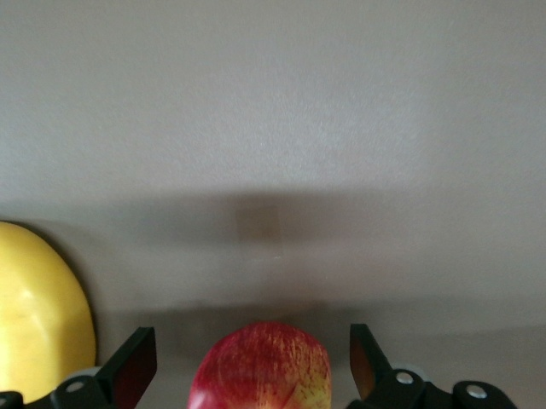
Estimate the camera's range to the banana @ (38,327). 16.3 cm
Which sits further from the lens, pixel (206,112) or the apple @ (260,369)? pixel (206,112)
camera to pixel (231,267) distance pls 18.9 cm
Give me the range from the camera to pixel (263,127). 18.1 cm
